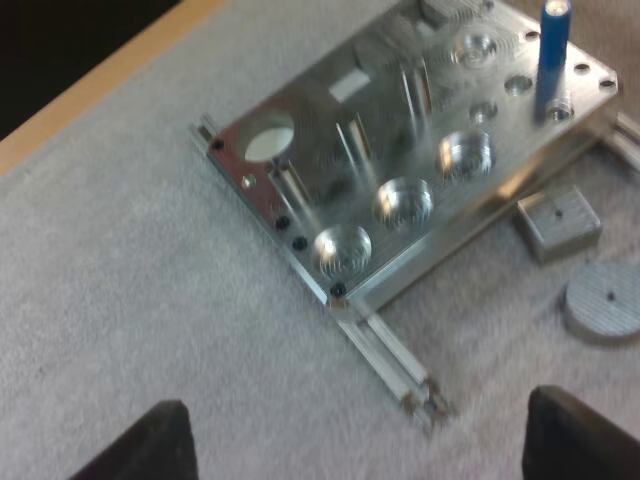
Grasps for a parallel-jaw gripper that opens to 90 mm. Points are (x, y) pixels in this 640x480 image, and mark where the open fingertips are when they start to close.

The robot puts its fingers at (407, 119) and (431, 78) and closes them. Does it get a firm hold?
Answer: Yes

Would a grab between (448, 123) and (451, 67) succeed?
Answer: No

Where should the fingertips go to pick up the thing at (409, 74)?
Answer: [[390, 105], [445, 91]]

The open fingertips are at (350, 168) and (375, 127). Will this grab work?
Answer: Yes

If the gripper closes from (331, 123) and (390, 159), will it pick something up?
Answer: Yes

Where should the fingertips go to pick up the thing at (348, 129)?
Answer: [[330, 154], [382, 134]]

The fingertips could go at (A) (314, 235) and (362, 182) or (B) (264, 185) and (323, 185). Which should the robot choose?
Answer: B

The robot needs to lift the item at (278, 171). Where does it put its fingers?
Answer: [[254, 196], [331, 184]]

